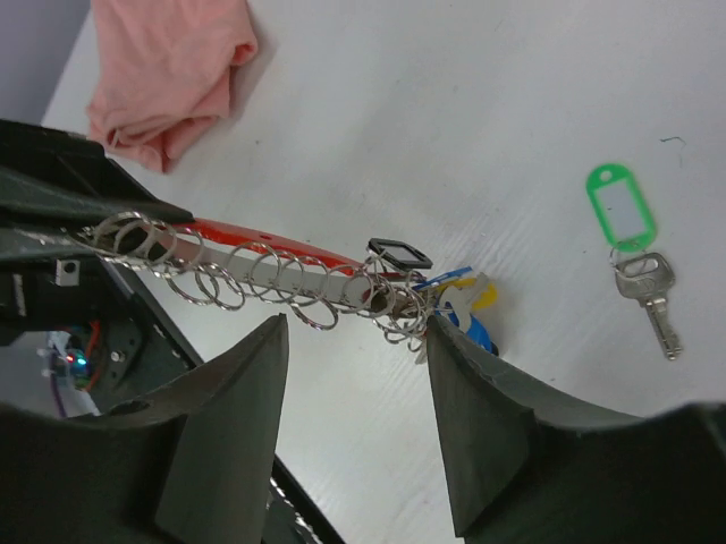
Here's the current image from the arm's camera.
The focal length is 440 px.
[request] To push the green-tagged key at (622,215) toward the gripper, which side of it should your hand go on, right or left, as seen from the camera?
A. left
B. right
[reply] B
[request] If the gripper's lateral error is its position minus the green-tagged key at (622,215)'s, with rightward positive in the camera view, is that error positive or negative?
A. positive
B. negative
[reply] B
